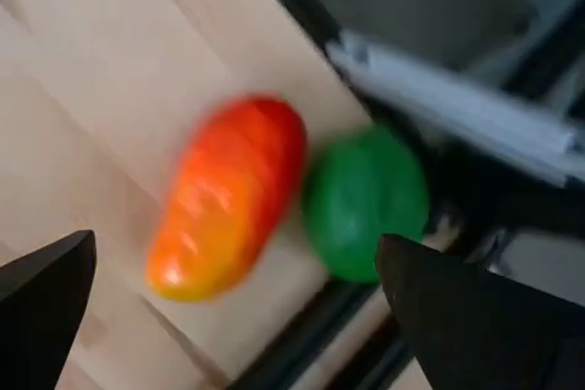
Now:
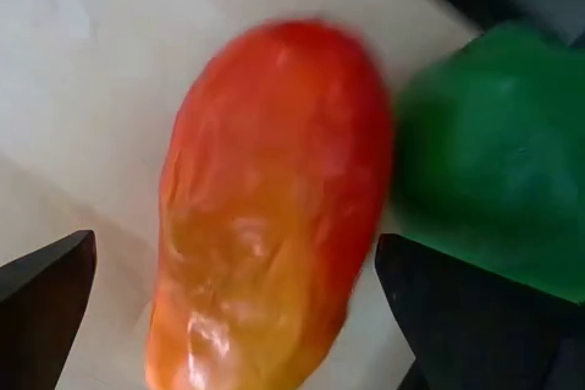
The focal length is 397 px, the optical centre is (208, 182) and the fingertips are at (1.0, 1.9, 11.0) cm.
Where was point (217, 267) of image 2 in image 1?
[201, 211]
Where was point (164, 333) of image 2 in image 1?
[163, 243]
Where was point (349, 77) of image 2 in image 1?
[291, 134]
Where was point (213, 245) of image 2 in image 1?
[202, 200]
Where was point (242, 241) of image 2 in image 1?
[217, 200]
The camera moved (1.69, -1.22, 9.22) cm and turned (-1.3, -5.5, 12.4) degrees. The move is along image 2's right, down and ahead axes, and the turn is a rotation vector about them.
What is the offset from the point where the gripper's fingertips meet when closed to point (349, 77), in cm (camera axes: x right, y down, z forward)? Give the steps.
Same point in image 1: (291, 134)
Lens distortion: small
With the camera's turn undone = (291, 134) rotated by (1.3, 5.5, -12.4) degrees = (318, 102)
Disparity in x = 318 - 349 = -31 px
Pixels from centre = 318 - 208 = 110 px
Depth = (focal length * move right - pixels from centre * move ahead) / disparity = (397 * 1.69 - 110 * 9.22) / (-31) = (670.93 - 1014.2) / (-31) = -343.27 / (-31) = 11.1 cm
Right of the camera = (x - centre x) * depth / focal length = (349 - 208) * 11.1 / 397 = 3.9 cm
Down from the camera = (y - centre y) * depth / focal length = (77 - 182) * 11.1 / 397 = -2.9 cm
From the fingertips = (right, down, depth) - fingertips = (3.9, -2.9, 11.1) - (1.0, 1.9, 11.0) = (2.9, -4.8, 0.1) cm
Would the fingertips close on that exact spot? no
